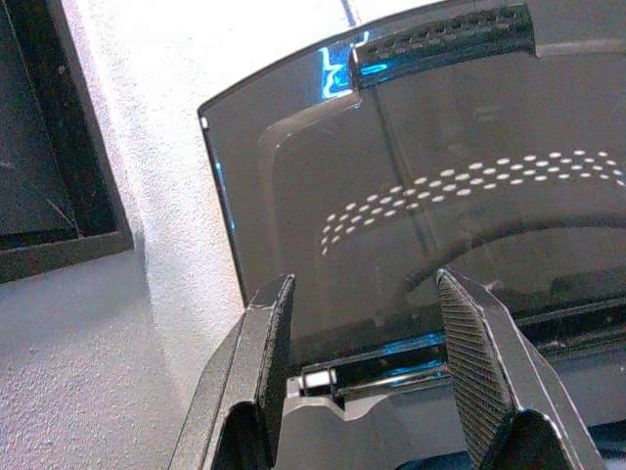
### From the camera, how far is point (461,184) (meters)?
Looks like 0.353 metres.

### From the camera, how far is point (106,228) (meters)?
Looks like 0.470 metres.

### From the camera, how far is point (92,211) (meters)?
Looks like 0.460 metres.

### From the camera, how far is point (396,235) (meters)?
Looks like 0.361 metres.

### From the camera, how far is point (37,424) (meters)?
Looks like 0.316 metres.

